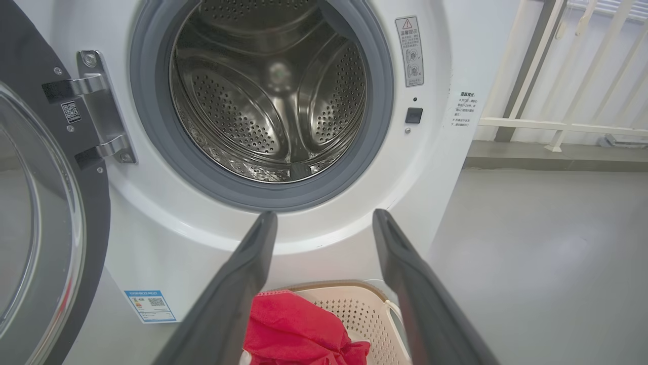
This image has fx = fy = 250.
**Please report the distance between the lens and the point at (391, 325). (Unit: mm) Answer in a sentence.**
In this image, the depth of the point at (391, 325) is roughly 441 millimetres.

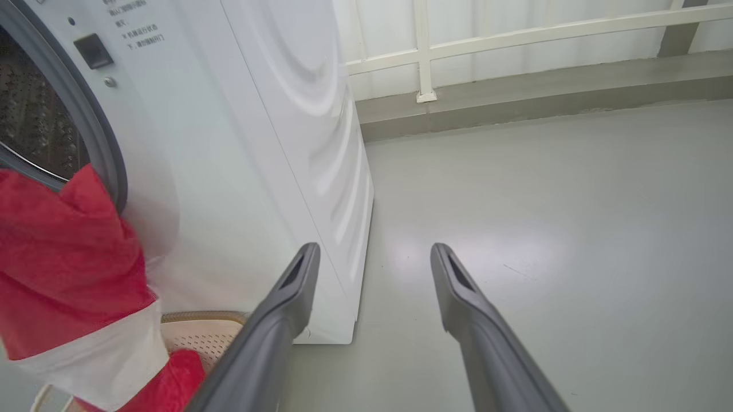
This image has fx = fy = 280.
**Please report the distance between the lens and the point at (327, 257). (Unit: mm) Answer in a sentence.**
In this image, the depth of the point at (327, 257) is roughly 374 millimetres.

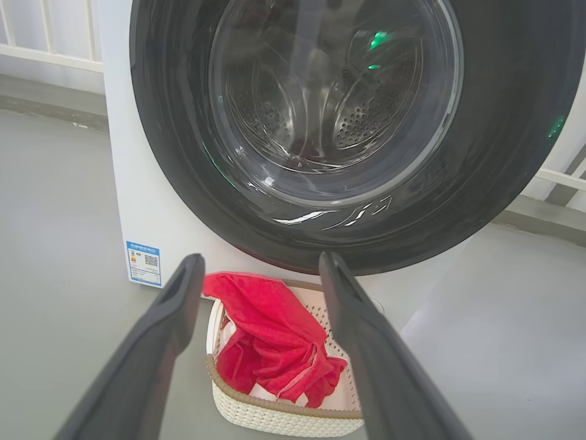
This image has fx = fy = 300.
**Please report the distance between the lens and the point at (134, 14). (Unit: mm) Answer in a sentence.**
In this image, the depth of the point at (134, 14) is roughly 319 millimetres.

